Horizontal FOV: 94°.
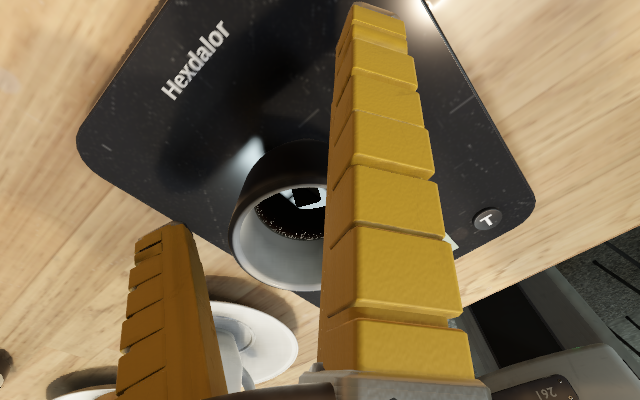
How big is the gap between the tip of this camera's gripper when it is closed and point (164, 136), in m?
0.077

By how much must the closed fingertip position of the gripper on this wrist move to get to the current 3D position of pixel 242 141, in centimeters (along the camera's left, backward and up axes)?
(3.4, -1.0, 2.9)

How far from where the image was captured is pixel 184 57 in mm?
127

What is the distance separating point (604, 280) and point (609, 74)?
2.353 metres

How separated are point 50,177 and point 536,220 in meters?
0.320

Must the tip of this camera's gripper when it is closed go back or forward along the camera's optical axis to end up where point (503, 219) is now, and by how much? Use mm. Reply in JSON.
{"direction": "forward", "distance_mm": 52}

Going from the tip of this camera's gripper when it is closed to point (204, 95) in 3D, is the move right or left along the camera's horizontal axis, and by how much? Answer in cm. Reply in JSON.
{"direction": "left", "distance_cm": 4.7}

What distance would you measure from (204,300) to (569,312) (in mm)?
780

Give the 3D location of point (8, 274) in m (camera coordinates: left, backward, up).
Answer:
(0.231, -0.224, -0.055)

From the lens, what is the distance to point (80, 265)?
0.222 meters

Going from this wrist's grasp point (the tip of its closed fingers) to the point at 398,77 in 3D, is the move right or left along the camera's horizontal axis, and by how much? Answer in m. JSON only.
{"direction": "right", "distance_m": 0.024}

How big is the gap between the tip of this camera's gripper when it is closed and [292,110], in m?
0.043

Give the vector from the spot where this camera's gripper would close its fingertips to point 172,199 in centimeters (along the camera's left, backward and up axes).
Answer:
(7.8, -2.9, 0.0)

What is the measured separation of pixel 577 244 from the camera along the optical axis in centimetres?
23.9

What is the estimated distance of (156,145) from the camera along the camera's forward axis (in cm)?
15.0

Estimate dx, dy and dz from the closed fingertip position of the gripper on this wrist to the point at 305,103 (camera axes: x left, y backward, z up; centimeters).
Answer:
(0.2, 0.0, 4.5)

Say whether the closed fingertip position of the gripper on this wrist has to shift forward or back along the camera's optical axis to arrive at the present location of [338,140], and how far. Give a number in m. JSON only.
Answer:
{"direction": "back", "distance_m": 0.074}

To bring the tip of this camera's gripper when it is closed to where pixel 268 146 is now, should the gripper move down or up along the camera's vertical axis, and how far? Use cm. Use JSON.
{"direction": "up", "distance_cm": 2.7}

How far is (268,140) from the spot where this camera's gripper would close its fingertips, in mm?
37

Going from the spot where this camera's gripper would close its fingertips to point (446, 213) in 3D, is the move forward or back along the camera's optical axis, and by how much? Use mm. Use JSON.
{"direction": "forward", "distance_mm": 46}
